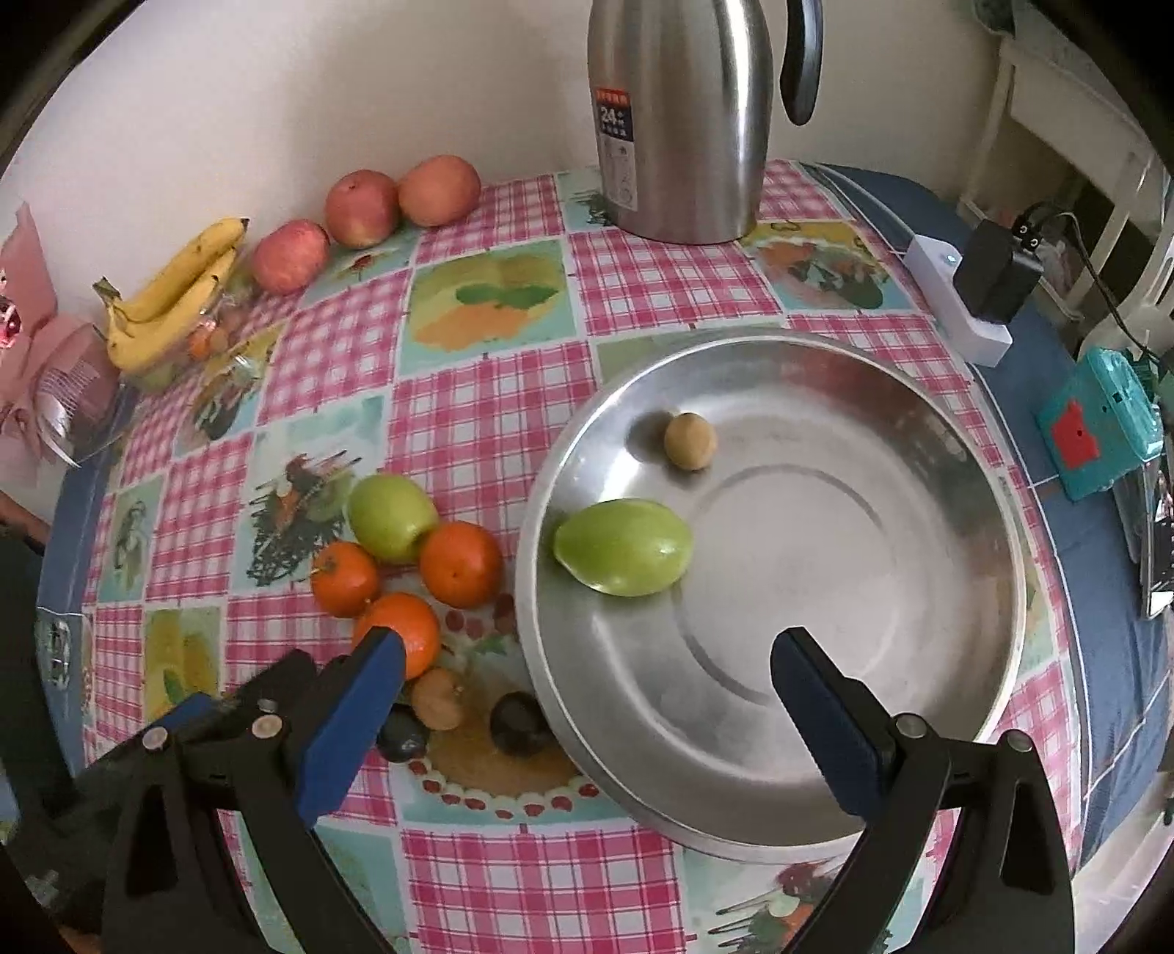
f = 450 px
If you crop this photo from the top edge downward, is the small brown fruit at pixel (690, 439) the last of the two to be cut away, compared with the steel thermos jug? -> yes
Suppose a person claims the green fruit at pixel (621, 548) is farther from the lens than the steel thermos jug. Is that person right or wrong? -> wrong
